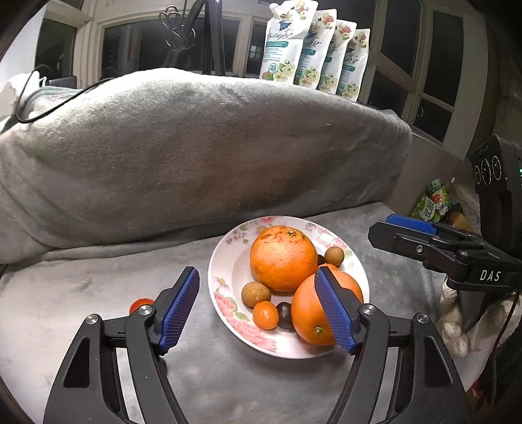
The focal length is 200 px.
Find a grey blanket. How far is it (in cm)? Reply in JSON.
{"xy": [151, 153], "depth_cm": 15.7}
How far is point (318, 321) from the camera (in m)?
0.12
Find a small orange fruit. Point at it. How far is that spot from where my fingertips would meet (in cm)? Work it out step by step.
Where the fingertips would meet: at (256, 268), depth ≈ 13.1 cm
Small orange fruit: at (283, 256), depth ≈ 18.3 cm
Ahead = object depth - fingertip depth = 18.3 - 13.1 = 5.2 cm
Right of the fingertips ≈ 2.5 cm
Down from the fingertips ≈ 0.3 cm
Straight-line distance = sqrt(ahead^2 + right^2 + down^2) = sqrt(5.2^2 + 2.5^2 + 0.3^2) = 5.8 cm
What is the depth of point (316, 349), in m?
0.14
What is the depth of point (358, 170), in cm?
30.8
